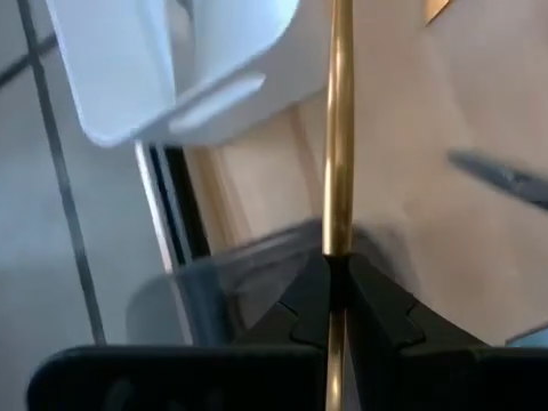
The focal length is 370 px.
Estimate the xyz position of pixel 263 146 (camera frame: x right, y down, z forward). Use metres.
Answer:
(-0.007, -0.039, 0.247)

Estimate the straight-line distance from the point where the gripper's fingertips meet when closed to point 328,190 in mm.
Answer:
27

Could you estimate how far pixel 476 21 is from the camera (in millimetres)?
186

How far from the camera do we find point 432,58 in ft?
0.644

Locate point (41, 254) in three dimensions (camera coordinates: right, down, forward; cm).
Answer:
(-108.5, 22.8, 182.0)

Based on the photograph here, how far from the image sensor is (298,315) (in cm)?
6.8

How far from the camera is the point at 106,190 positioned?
1619 mm

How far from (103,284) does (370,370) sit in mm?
1750

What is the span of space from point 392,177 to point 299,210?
6.1 centimetres

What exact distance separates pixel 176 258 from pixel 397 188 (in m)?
0.152

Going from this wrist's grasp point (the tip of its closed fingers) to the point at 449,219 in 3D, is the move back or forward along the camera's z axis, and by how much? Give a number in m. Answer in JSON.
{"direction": "forward", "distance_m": 0.084}

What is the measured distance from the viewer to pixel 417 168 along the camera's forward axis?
0.201 metres

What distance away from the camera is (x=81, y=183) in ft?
5.554

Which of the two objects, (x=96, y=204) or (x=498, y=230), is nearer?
(x=498, y=230)

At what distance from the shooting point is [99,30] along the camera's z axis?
0.240 m

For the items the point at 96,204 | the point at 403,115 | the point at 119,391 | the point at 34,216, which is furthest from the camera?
the point at 34,216

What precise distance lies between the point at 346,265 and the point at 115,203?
5.392 ft

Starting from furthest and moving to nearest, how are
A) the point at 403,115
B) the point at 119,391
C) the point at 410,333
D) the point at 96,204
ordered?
the point at 96,204 → the point at 403,115 → the point at 410,333 → the point at 119,391

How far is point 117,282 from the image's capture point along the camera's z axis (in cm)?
159.3

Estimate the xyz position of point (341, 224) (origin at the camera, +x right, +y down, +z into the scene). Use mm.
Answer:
(18, 5, 96)

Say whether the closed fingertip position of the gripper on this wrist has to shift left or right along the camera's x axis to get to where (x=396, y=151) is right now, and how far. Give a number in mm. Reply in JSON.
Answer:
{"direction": "right", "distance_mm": 50}

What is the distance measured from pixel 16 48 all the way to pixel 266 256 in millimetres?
2232

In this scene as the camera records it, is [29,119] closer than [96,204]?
No

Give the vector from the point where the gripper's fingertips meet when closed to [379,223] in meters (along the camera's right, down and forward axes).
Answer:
(0.042, -0.010, 0.102)

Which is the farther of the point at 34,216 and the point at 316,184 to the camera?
the point at 34,216

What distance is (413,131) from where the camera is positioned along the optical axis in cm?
20.1

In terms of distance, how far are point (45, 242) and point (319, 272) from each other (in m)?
2.031
